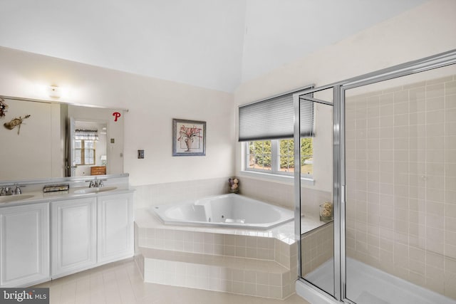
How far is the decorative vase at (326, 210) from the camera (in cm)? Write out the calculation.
Endpoints: (326, 201), (326, 222)
Real size: about 20.1 cm
Size in pixels = 222 - 201 = 21 px
Focal length: about 210 px
Distance from the camera = focal length * real size / size in pixels = 210 * 20.1 / 21 = 201.0 cm
